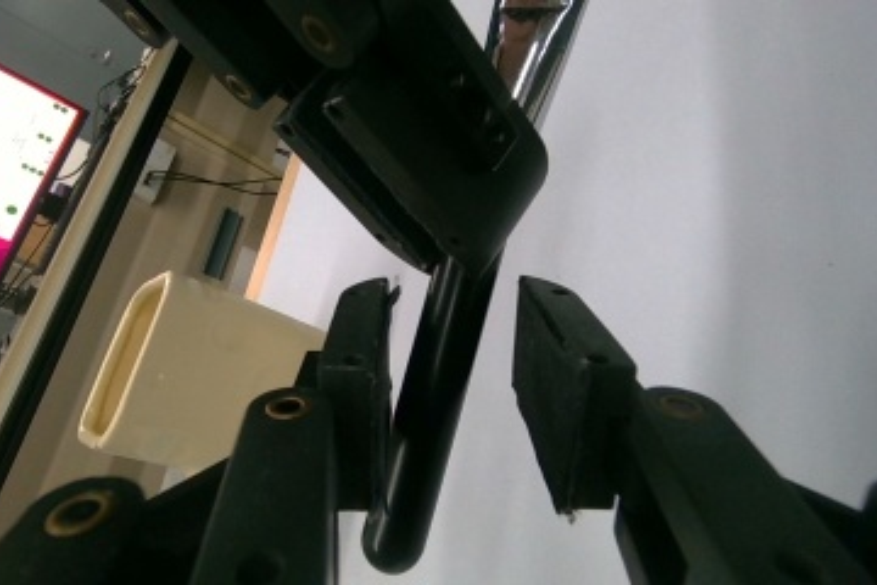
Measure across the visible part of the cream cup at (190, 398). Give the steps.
True size ≈ 7.9 cm
Edges: (163, 465), (233, 296)
Apparent size = sqrt((233 - 163)^2 + (465 - 296)^2) = 183 px
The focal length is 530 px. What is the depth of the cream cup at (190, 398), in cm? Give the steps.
Depth = focal length * true size / apparent size = 530 * 7.9 / 183 = 22.9 cm
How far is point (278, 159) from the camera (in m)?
1.669
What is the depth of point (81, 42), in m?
2.730
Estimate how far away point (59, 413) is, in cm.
121.9
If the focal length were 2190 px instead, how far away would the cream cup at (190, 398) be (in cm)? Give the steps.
Depth = focal length * true size / apparent size = 2190 * 7.9 / 183 = 94.5 cm
